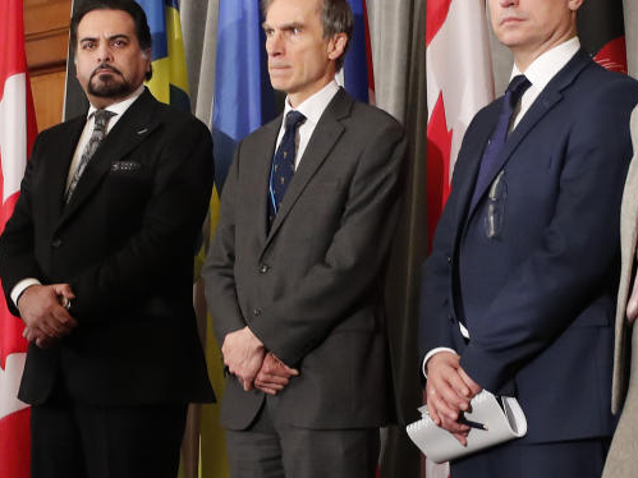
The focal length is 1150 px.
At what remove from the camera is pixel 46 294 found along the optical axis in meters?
2.69

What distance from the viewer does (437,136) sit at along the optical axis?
9.79ft

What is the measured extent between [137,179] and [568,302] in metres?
1.19

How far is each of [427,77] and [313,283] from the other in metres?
0.86

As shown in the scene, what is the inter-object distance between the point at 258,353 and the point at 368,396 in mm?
246

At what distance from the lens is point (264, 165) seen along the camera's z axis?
2.65 metres

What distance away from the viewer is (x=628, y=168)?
212cm

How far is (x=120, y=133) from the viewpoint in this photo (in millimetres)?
2883

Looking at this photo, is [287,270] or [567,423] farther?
[287,270]

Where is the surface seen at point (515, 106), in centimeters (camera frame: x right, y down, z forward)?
(40, -27, 235)

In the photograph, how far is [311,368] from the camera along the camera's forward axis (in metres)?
2.41

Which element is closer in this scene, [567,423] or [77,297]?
[567,423]

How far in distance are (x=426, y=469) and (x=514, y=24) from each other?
3.94 feet

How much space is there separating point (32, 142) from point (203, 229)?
0.72 meters

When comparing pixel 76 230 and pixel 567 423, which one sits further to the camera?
pixel 76 230

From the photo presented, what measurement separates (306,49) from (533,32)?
1.92 ft

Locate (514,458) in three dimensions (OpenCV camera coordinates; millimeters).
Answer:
(350, 393, 2102)

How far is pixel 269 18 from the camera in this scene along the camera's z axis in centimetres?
275

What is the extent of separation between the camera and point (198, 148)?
2.89m

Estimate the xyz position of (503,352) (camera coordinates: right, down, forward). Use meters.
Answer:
(0.33, 0.20, 2.07)

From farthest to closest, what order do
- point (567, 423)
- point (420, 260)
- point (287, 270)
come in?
point (420, 260), point (287, 270), point (567, 423)

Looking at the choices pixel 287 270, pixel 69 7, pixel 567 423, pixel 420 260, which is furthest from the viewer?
pixel 69 7

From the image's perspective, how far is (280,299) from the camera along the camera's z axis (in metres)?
2.43
